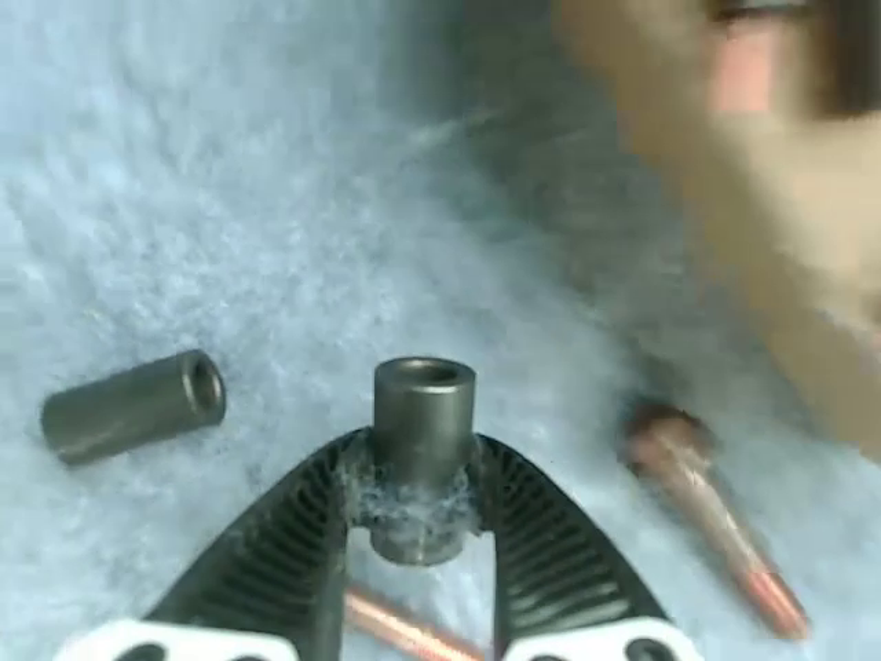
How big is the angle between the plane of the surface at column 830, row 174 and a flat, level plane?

1°

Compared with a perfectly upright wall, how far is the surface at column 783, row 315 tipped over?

2°

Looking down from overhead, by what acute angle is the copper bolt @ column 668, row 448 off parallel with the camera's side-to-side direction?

58°

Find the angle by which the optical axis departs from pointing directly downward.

10°

